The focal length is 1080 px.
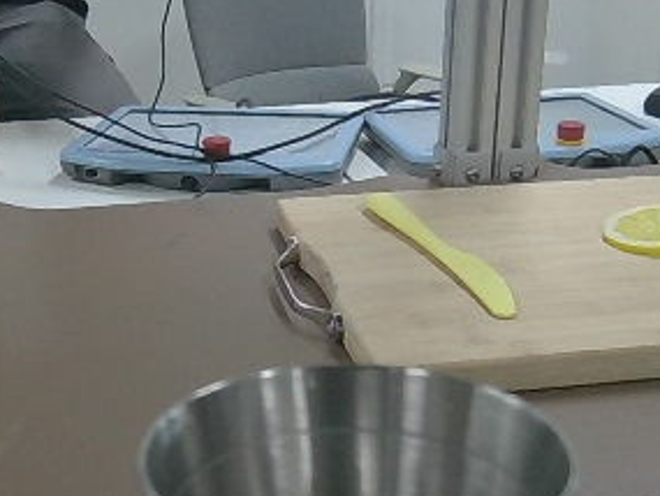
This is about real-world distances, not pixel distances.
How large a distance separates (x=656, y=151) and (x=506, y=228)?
1.977ft

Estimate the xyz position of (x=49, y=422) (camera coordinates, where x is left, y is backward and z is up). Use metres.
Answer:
(0.117, -0.443, -0.073)

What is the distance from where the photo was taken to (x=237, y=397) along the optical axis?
14.5 centimetres

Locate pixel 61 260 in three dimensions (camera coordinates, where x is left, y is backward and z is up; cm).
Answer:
(15.5, -61.4, -0.7)

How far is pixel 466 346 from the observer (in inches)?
18.72

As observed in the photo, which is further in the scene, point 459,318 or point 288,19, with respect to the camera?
point 288,19

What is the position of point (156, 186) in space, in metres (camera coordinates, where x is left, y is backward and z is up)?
(0.175, -1.079, 0.062)

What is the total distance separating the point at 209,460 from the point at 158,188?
3.119 feet

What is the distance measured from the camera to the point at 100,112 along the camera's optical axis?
1.461m

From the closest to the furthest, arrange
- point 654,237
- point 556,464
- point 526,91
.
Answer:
1. point 556,464
2. point 654,237
3. point 526,91

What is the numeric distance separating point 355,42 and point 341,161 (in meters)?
1.290

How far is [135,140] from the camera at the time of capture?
1.139m

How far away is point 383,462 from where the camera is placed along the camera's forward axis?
149 mm

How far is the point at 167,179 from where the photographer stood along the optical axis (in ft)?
3.520

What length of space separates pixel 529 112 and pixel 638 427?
1.079ft

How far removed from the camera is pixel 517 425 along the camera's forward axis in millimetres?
137

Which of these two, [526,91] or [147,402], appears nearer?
[147,402]

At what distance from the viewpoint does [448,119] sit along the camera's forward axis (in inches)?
28.68

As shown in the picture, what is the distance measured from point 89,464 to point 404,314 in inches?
6.56

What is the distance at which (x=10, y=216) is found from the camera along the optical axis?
0.681 m

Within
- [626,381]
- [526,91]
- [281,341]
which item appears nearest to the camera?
[626,381]

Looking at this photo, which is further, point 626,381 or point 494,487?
point 626,381

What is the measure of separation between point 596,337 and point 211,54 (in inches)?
68.00
